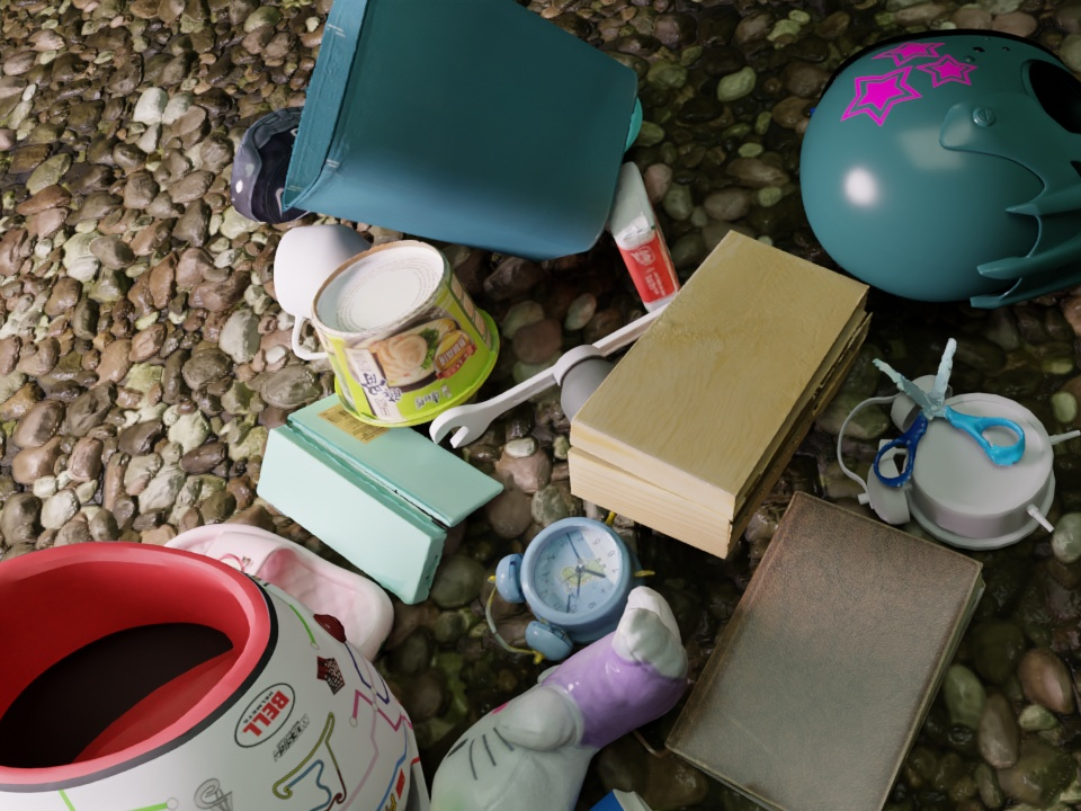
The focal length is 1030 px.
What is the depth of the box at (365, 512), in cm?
84.8
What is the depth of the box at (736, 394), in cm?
74.9
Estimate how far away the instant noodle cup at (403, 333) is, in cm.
85.5
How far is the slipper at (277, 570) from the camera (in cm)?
80.9
